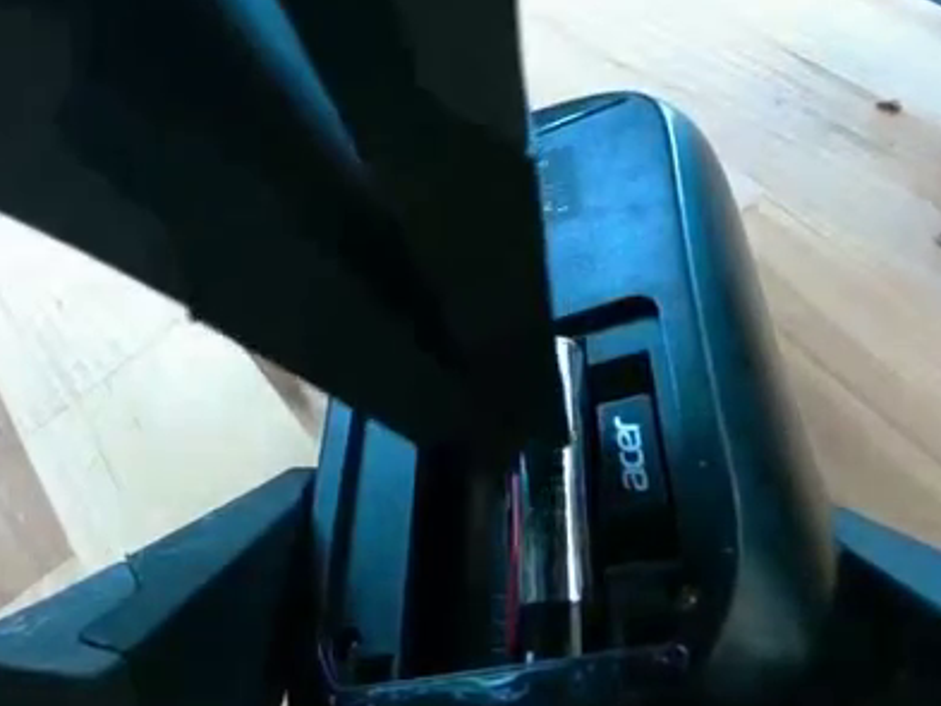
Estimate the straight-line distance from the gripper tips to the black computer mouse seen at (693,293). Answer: 1.5 inches
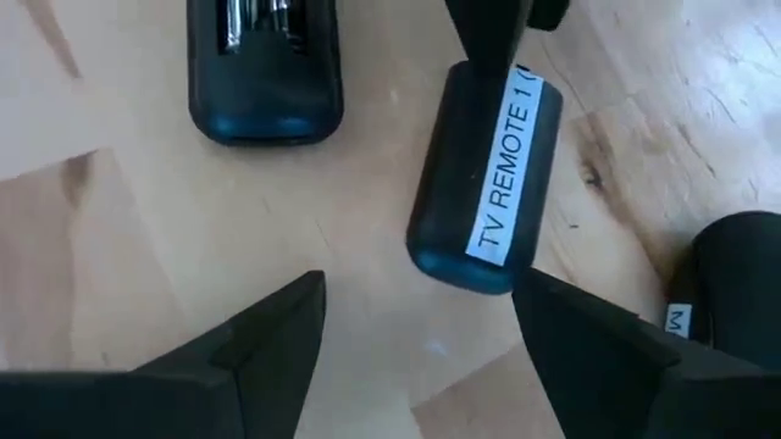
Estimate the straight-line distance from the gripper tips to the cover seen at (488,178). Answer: 1.4 inches
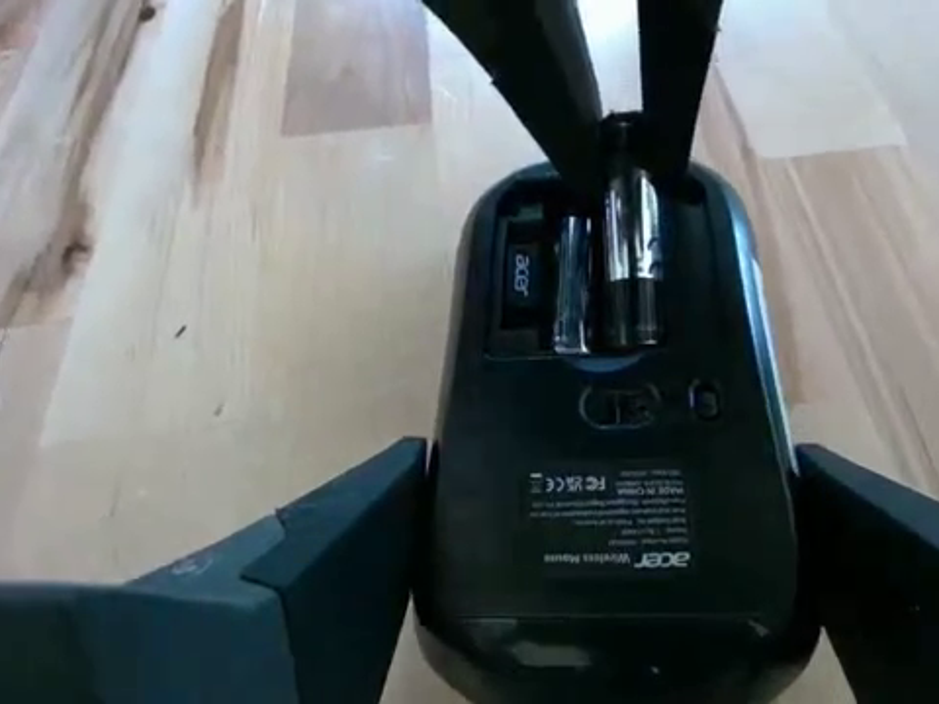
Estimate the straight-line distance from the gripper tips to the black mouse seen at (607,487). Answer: 0.8 inches
